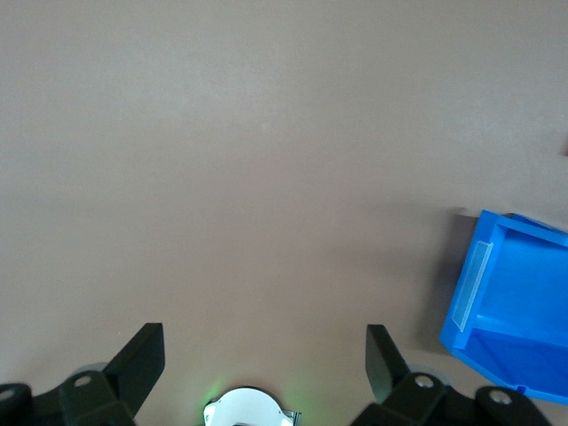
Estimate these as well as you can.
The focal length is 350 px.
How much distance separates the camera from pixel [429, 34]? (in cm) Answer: 53.4cm.
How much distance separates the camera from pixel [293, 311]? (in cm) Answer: 65.4cm.
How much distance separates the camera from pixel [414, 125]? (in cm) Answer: 56.5cm.
